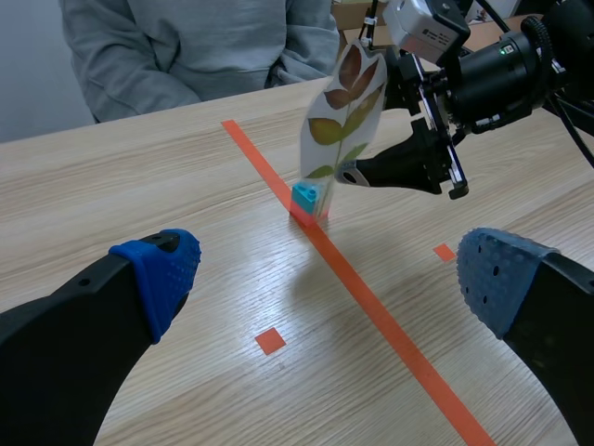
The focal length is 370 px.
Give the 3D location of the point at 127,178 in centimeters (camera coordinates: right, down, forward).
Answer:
(-20.7, -6.2, 43.6)

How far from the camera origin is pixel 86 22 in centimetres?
61.9

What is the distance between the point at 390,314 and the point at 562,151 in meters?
0.442

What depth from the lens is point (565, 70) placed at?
0.253 m

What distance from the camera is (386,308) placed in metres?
0.349

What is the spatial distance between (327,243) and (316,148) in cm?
12.1

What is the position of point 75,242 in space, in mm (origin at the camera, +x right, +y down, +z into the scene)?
(-228, 13, 368)

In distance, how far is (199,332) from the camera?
31.6 cm

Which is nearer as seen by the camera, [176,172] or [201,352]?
[201,352]

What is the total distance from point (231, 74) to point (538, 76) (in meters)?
0.583

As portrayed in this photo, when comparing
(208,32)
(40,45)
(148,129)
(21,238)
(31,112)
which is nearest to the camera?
(21,238)

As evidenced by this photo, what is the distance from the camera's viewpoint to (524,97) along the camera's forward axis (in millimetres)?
268

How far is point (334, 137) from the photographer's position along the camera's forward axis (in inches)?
11.93

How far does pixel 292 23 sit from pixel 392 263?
60.9 cm

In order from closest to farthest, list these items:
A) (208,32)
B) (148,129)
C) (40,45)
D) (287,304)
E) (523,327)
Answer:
(523,327), (287,304), (148,129), (208,32), (40,45)

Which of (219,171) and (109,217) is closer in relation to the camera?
(109,217)

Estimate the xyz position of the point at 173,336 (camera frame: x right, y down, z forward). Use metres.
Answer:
(-0.109, 0.091, 0.311)

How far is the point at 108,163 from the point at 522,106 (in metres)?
0.443

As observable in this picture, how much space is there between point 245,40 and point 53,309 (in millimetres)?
746

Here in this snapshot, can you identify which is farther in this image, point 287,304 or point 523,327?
point 287,304

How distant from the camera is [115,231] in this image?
1.251 feet

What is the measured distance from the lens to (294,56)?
77.3cm

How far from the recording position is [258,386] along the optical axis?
11.39 inches
